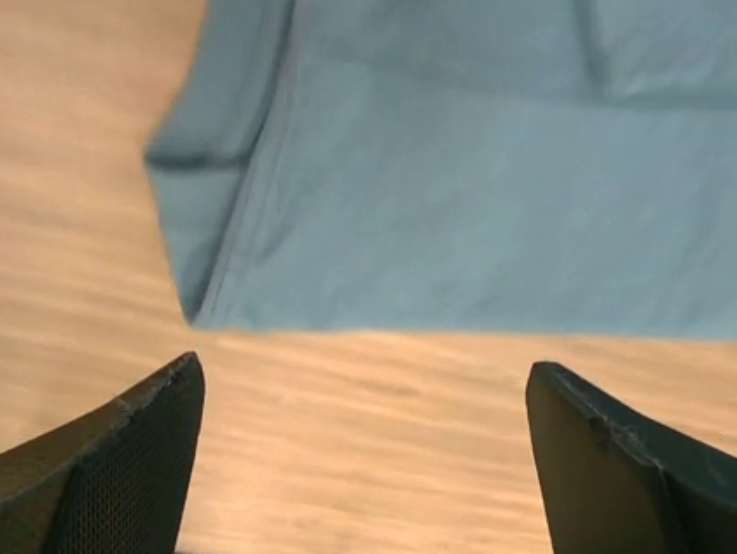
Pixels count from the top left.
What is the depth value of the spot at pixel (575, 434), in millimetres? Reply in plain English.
The distance between the lens and the spot at pixel (575, 434) is 115mm.

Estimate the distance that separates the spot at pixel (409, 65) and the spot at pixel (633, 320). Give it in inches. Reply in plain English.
The real-world distance between the spot at pixel (409, 65) and the spot at pixel (633, 320) is approximately 5.4in.

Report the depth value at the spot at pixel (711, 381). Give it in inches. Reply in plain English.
Looking through the camera, the spot at pixel (711, 381) is about 11.6in away.

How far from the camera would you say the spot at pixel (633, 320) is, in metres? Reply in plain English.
The range from the camera to the spot at pixel (633, 320) is 0.278m.

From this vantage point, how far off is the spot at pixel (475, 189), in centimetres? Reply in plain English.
The spot at pixel (475, 189) is at a depth of 25.0cm.

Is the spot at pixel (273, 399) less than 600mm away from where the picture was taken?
yes

